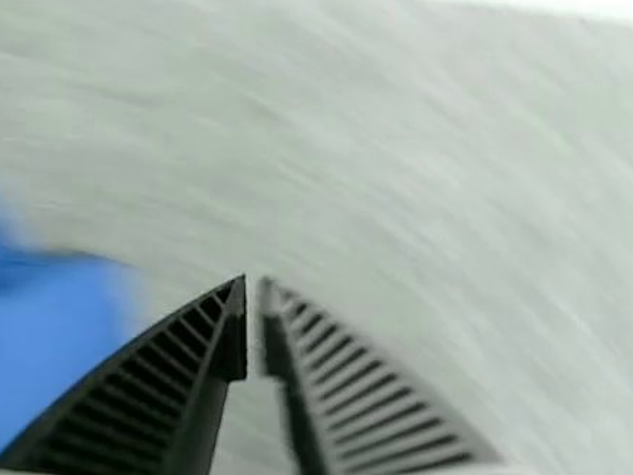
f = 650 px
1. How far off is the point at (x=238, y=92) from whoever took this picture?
~13.5 inches
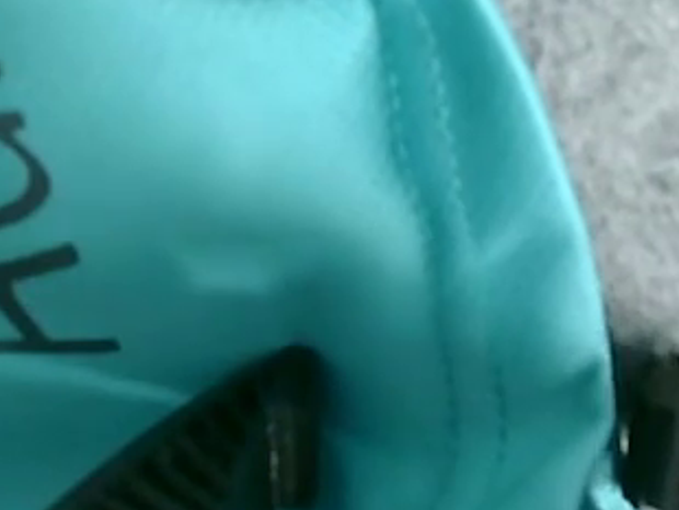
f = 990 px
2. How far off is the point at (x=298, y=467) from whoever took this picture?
~4.7 inches
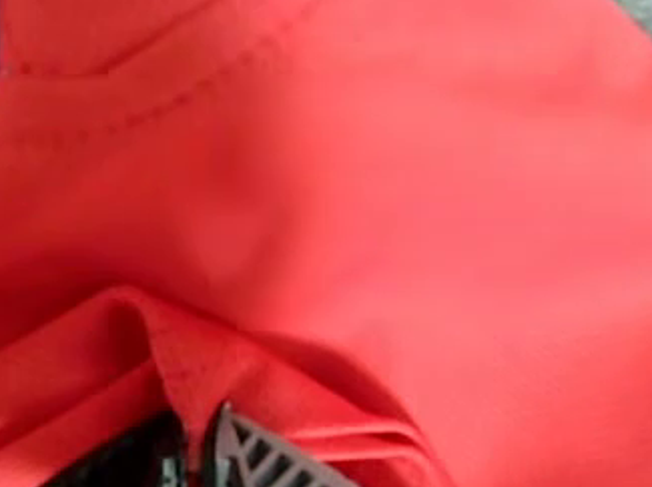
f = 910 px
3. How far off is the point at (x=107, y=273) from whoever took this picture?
~5.1 inches
